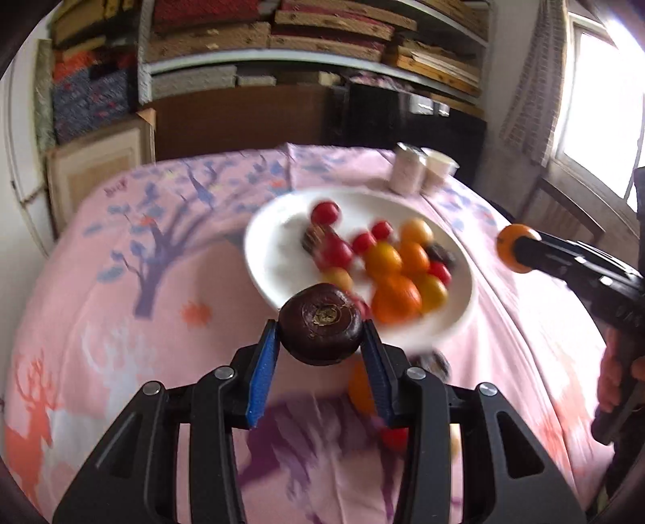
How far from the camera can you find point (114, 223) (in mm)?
289

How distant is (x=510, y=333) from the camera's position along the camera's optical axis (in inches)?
8.81

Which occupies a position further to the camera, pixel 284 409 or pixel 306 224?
pixel 306 224

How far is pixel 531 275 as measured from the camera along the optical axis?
0.301 metres

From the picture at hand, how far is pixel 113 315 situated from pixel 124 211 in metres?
0.228

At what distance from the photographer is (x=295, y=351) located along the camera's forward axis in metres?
0.107

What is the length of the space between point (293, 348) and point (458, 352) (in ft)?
0.614

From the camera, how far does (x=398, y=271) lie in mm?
244

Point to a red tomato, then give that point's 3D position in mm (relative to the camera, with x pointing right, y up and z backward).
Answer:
(397, 437), at (53, -116, -131)

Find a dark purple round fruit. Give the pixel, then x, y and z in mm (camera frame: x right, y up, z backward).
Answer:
(321, 329), at (1, -28, -108)

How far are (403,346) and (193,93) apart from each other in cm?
116.0

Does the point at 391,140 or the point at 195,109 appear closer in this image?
the point at 195,109

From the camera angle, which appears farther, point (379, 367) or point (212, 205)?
point (212, 205)

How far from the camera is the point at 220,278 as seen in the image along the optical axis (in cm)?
24.3

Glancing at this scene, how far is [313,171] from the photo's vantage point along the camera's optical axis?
461 mm

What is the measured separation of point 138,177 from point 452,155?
146.6 centimetres

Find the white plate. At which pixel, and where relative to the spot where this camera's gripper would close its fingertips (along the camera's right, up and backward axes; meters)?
(274, 226), offset (-0.052, 0.081, -0.156)

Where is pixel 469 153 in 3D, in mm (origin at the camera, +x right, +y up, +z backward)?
(913, 682, -1194)

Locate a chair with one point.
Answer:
(564,206)

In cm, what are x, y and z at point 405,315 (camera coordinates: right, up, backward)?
(7.2, -4.1, -19.6)

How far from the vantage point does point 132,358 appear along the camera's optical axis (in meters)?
0.162
